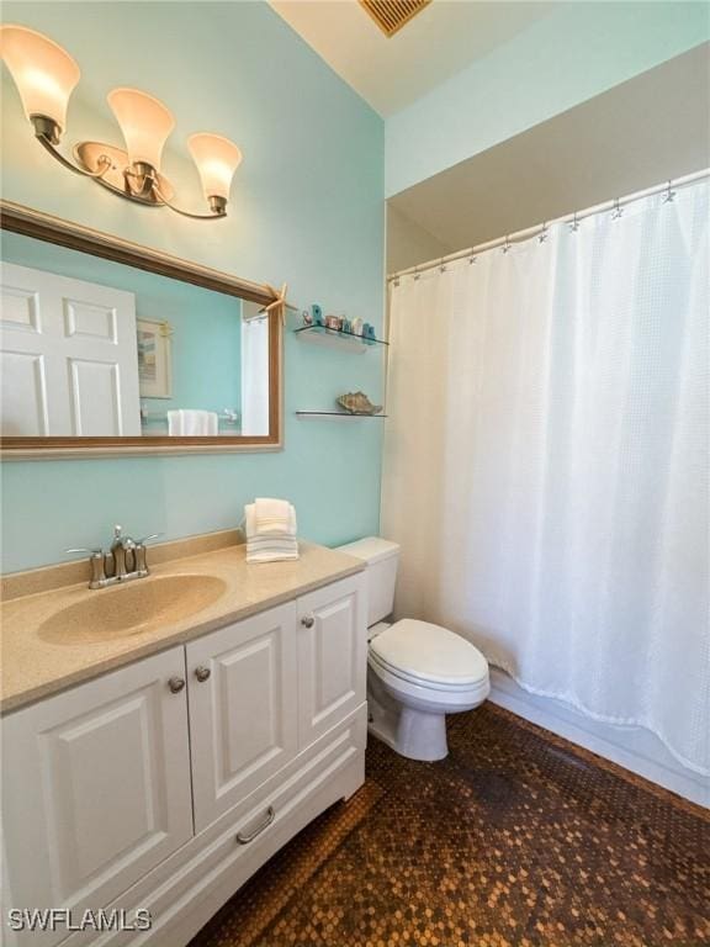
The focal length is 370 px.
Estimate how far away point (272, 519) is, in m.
1.284
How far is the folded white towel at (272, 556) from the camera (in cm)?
123.4
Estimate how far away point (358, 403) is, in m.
1.704
